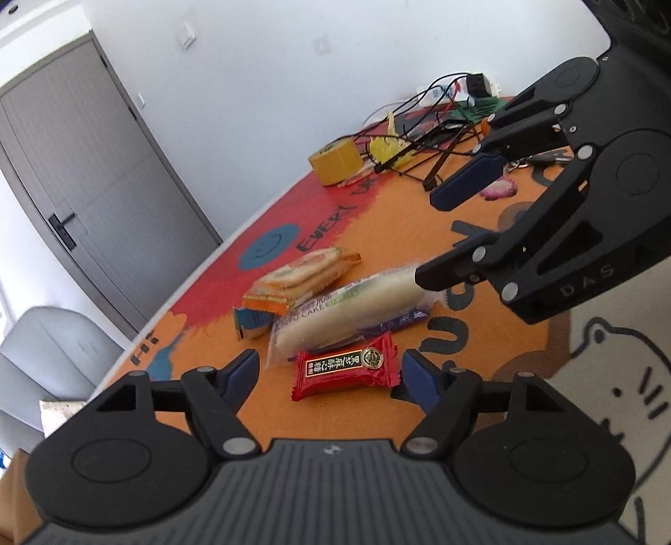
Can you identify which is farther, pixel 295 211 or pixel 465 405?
pixel 295 211

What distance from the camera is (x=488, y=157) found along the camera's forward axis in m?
0.148

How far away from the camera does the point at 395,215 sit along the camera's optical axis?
328 millimetres

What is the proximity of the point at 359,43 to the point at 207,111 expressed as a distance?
802mm

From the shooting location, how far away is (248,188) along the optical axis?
141.3 cm

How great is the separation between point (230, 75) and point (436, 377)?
4.018 ft

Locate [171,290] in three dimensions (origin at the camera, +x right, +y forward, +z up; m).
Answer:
(-0.997, 1.775, -0.059)

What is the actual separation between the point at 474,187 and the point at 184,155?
68.12 inches

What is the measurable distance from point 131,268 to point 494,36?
6.368 feet

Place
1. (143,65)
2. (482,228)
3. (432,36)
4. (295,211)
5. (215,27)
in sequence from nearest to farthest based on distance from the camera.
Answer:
(482,228), (295,211), (432,36), (215,27), (143,65)

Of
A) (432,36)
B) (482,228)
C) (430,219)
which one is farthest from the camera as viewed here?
(432,36)

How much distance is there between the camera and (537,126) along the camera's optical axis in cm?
11.6

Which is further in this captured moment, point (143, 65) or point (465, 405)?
point (143, 65)

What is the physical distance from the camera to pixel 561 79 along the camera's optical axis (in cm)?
10.5

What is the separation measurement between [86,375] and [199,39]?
1.209 meters

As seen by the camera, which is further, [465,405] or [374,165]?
[374,165]

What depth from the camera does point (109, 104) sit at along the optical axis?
4.200ft

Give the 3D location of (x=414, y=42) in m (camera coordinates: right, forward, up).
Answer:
(0.201, 0.572, 0.576)

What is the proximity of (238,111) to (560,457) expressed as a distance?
51.22 inches

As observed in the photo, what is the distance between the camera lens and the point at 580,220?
0.247 ft

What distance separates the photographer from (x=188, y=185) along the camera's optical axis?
1.718m

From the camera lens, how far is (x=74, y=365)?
2.025ft

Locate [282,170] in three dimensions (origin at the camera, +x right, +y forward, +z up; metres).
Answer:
(-0.195, 1.191, 0.443)
